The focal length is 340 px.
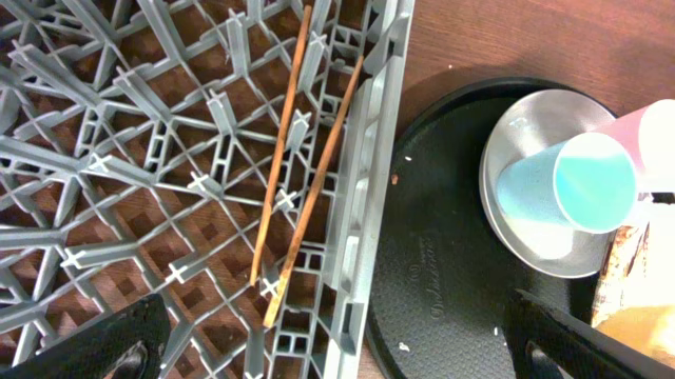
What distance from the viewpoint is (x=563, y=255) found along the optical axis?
0.349m

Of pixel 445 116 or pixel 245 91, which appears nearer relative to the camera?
pixel 245 91

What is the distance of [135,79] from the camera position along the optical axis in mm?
205

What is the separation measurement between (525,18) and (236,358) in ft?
1.485

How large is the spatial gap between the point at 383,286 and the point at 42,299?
10.32 inches

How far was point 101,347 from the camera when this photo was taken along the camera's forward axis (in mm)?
69

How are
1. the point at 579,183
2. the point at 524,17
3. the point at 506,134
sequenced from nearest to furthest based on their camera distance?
the point at 579,183, the point at 506,134, the point at 524,17

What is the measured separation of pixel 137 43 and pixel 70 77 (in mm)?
76

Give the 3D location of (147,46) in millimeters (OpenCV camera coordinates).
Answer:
(-161, -121, 287)

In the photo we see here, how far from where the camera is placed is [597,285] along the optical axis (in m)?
0.337

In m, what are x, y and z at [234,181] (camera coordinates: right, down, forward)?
(-0.085, -0.007, 0.281)

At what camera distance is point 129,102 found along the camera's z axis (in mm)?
275

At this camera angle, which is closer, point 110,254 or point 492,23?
point 110,254

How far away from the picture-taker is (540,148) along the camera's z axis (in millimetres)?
356

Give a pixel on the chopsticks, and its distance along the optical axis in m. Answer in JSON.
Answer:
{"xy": [276, 167], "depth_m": 0.275}

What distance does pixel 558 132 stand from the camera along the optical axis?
14.21 inches

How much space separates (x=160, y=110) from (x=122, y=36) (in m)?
0.080

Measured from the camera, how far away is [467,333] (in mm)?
320
